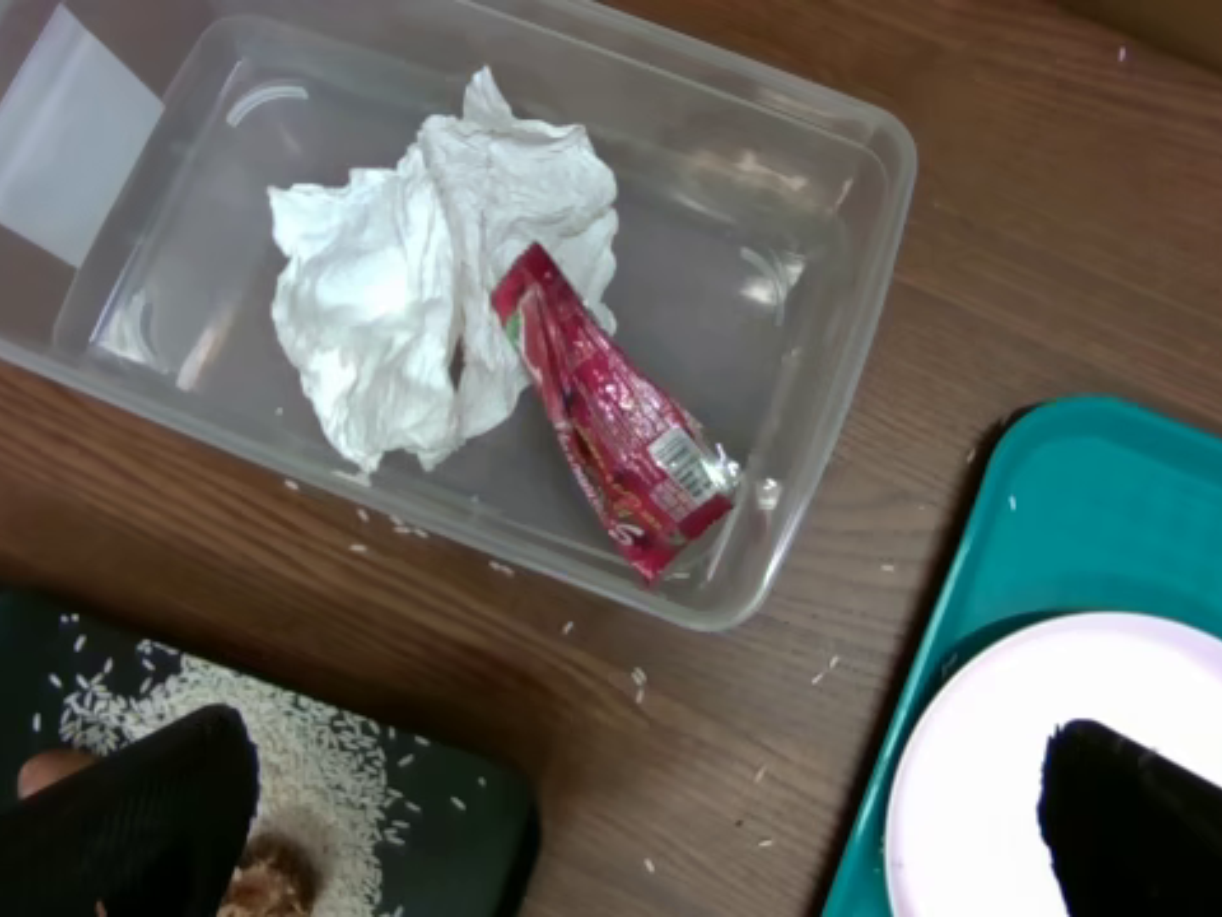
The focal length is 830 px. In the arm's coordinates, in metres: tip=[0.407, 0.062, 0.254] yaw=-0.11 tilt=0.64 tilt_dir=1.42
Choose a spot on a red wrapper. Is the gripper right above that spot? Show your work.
Red wrapper: pixel (658, 482)
Going straight down, the gripper lands at: (632, 655)
Offset right in the picture ~ 0.009 m
Offset up in the picture ~ 0.070 m
Picture right, in the arm's axes = (cos(yaw), sin(yaw)) = (cos(-0.11), sin(-0.11)) = (0.994, -0.110)
Picture up, in the arm's axes = (-sin(yaw), cos(yaw)) = (0.110, 0.994)
Move = offset right * picture right + offset up * picture up = 0.009 * (0.994, -0.110) + 0.070 * (0.110, 0.994) = (0.017, 0.069) m
Goal = tip + move = (0.407, 0.062) + (0.017, 0.069) = (0.424, 0.131) m
Distance to move = sqrt(0.017**2 + 0.069**2) = 0.071 m
Lined up (within 0.02 m)? 0.071 >= 0.02, so no
